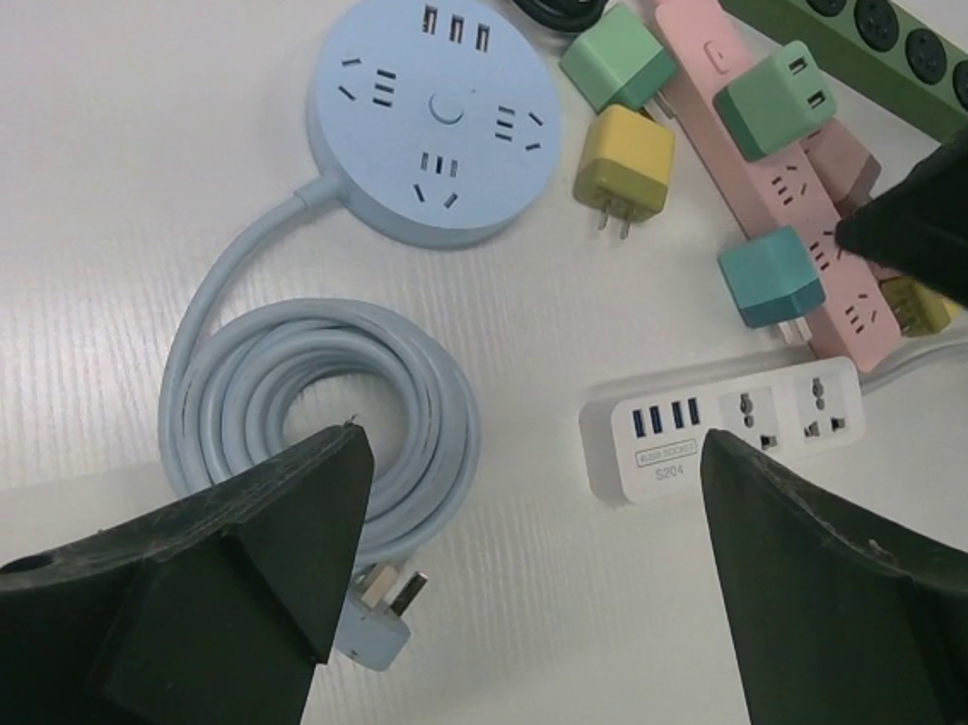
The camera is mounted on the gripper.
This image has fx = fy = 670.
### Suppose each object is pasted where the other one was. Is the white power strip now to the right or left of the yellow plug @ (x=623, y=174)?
left

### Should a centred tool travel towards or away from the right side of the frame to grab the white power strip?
towards

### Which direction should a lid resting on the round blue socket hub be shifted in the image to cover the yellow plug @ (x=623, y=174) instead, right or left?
right

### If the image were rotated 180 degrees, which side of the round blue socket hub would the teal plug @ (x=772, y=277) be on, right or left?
left

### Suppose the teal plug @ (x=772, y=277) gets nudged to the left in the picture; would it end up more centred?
yes

